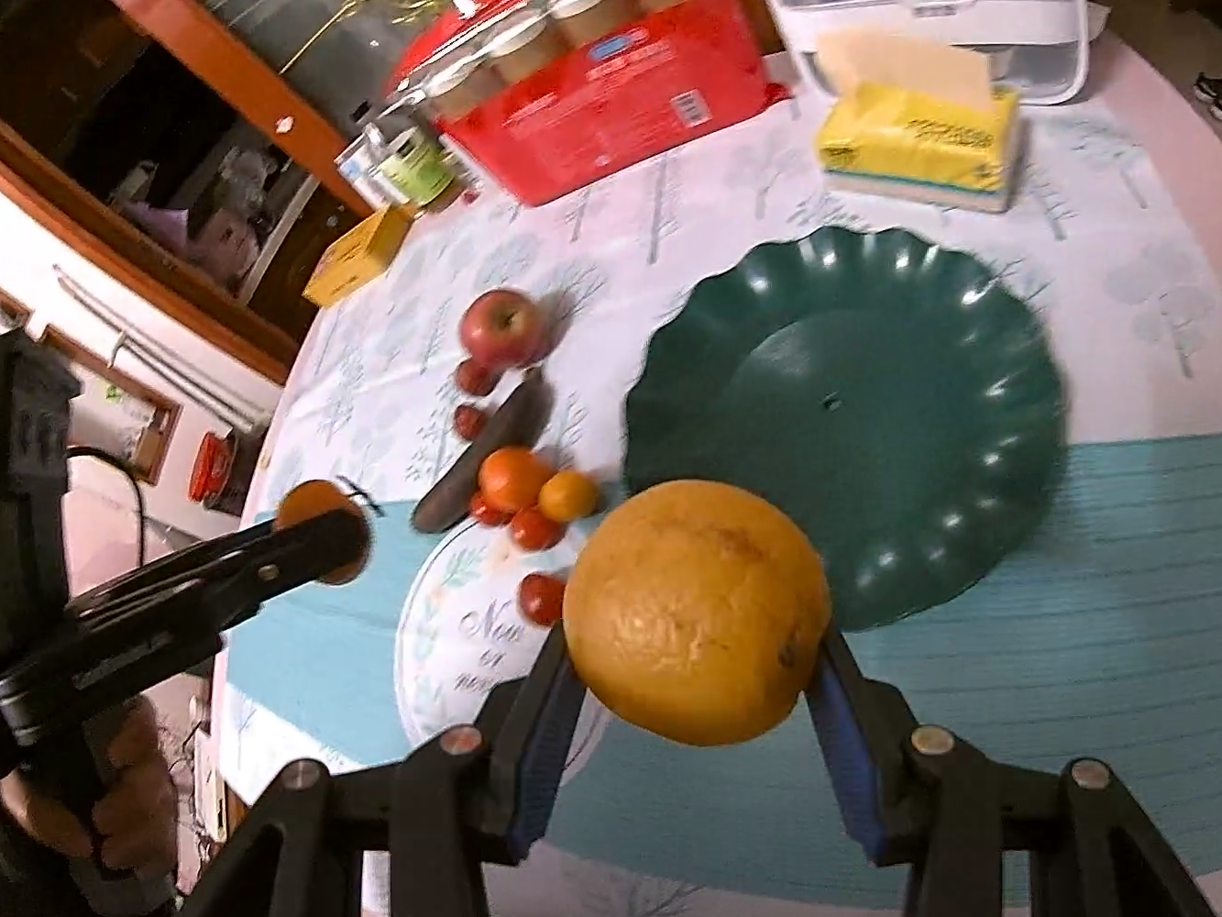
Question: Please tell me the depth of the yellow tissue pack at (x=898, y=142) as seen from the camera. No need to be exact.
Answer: 296 millimeters.

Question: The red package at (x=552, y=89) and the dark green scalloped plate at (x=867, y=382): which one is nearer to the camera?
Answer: The dark green scalloped plate.

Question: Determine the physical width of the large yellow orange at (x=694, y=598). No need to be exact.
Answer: 47 millimeters.

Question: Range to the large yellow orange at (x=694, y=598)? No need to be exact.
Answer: 88 millimeters.

